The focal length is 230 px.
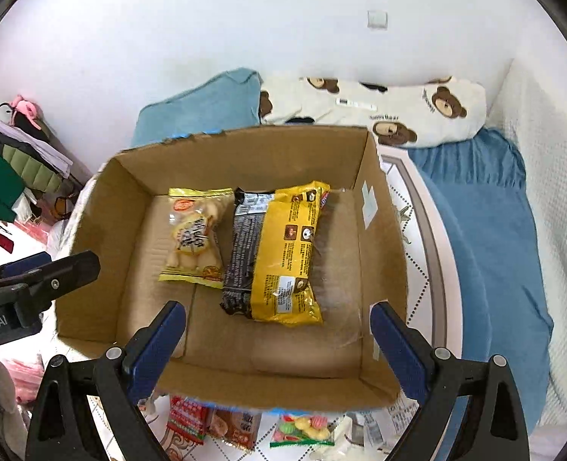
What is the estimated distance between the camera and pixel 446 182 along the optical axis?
0.669 meters

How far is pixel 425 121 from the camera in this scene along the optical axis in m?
0.700

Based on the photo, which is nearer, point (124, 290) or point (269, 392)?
point (269, 392)

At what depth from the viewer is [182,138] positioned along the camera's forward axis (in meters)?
0.236

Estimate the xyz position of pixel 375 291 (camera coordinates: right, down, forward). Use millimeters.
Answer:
(86, 56, 202)

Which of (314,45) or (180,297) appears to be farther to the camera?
(314,45)

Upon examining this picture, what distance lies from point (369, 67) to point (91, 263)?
108.5 centimetres

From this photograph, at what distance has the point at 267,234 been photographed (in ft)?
0.805

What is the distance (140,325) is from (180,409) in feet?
0.399

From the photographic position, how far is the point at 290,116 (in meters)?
0.818

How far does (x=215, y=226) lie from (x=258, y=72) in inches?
35.68

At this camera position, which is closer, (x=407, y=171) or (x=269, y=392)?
(x=269, y=392)

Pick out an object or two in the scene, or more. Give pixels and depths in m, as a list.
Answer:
- cardboard box (240, 391): 0.152 m
- yellow-and-black packet (282, 256): 0.232 m
- egg-biscuit bag (195, 237): 0.255 m

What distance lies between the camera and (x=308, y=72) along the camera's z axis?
84.1 centimetres

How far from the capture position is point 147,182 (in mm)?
299

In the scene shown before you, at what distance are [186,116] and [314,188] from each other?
907 mm

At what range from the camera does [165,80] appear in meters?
0.859

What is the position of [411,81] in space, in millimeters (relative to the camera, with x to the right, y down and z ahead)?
(570, -661, 777)
